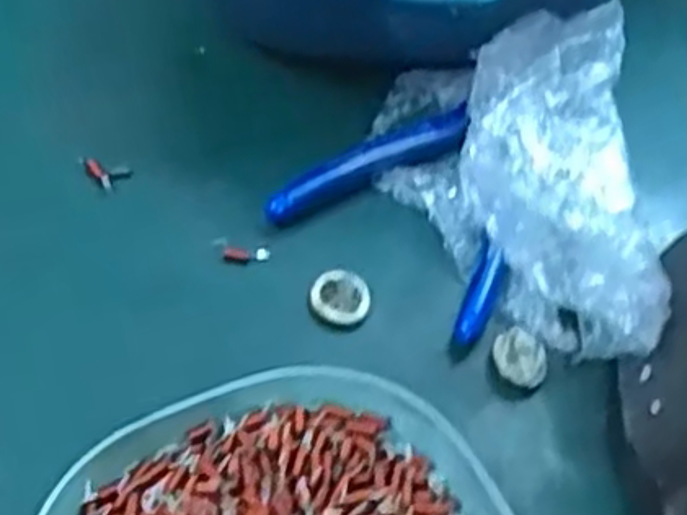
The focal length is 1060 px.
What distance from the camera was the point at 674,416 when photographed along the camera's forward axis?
33.0cm

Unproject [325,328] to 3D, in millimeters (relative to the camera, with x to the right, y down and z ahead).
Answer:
(-6, 24, 363)

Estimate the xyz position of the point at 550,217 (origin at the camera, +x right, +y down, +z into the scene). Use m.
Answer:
(0.067, -0.013, 0.342)

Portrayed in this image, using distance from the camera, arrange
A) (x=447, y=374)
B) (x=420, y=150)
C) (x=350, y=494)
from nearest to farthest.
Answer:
(x=350, y=494) < (x=447, y=374) < (x=420, y=150)

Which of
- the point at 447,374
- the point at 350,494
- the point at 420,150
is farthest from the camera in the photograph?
the point at 420,150

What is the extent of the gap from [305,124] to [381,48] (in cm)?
4.5

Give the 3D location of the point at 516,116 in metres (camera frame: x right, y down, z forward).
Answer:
(0.060, -0.048, 0.367)

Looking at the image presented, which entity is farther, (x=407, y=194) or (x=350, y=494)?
(x=407, y=194)

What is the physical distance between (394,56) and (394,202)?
67 millimetres

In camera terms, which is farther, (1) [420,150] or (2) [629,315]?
(1) [420,150]

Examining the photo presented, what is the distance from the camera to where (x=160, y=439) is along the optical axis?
0.313 m

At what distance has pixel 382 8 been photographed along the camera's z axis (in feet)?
1.342

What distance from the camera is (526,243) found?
0.344 meters

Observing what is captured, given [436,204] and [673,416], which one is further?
[436,204]

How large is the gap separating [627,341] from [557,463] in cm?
4.6

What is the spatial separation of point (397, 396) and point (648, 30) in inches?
9.48

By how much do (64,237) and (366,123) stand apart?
0.398 ft

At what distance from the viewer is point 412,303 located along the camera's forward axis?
0.374m

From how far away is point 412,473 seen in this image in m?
0.318

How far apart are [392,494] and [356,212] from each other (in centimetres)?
12.0

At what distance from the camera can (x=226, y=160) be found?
1.323 feet

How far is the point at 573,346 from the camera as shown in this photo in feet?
1.204

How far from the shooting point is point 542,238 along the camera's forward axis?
343 mm
